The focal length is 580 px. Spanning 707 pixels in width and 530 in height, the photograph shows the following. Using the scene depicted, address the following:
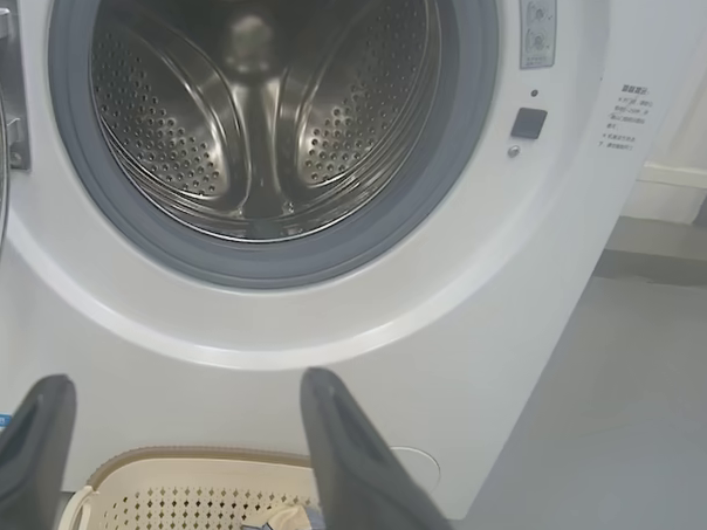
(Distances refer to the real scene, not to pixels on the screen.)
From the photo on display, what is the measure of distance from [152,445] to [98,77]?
1.153 ft

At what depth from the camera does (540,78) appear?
0.468m

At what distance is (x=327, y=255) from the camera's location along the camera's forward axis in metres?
0.504

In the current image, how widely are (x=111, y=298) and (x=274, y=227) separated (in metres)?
0.157

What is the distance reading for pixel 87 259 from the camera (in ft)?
1.489

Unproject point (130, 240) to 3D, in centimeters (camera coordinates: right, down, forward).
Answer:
(-18.3, -2.1, 46.0)

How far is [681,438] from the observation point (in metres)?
0.954

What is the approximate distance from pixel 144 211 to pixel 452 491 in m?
0.443

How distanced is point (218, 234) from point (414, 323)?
190 mm

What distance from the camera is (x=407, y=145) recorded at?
1.611ft

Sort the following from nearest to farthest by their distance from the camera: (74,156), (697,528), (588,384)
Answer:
(74,156) → (697,528) → (588,384)

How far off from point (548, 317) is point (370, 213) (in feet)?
0.599

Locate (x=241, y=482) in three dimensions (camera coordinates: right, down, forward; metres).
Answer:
(-0.105, 0.212, 0.547)

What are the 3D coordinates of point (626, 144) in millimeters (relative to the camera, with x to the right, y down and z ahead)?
(197, -89, 490)

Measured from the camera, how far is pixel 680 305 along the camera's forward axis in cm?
139.3

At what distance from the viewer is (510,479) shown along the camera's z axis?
2.562 ft

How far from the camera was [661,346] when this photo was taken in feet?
3.954

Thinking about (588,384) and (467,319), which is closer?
(467,319)

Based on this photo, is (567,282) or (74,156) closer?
(74,156)

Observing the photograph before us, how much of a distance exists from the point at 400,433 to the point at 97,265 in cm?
33.6

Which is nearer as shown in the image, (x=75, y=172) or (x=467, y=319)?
(x=75, y=172)

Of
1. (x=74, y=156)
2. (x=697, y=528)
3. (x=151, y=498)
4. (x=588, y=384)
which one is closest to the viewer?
(x=74, y=156)

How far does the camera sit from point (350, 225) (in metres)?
0.504
